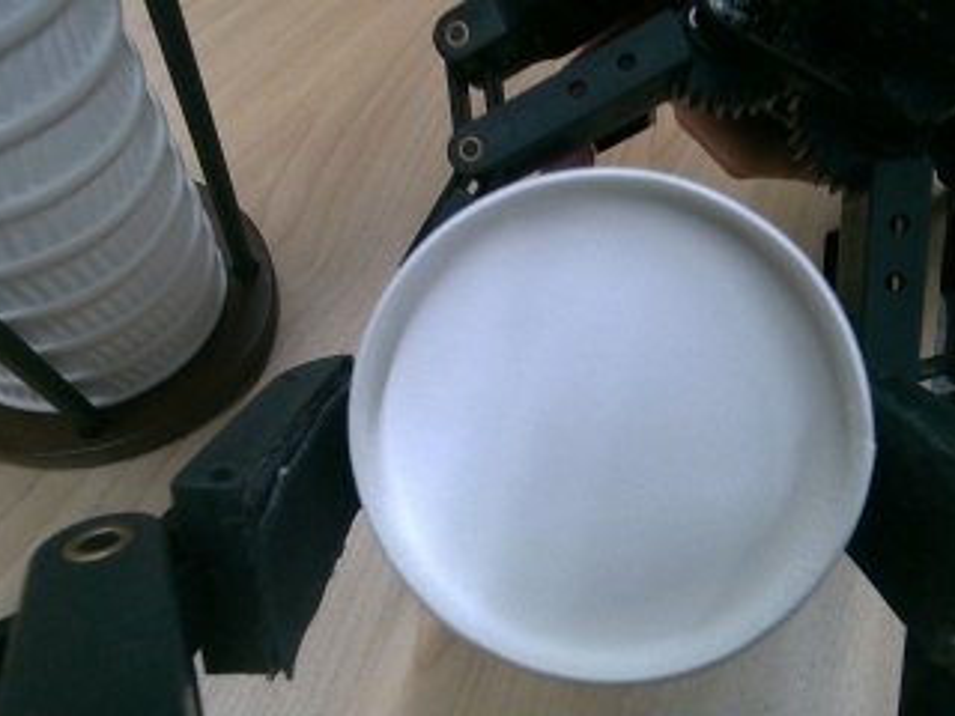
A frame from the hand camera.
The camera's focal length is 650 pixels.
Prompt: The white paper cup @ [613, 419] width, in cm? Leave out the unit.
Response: 6.1

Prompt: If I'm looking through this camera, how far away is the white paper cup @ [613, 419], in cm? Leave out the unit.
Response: 7.8

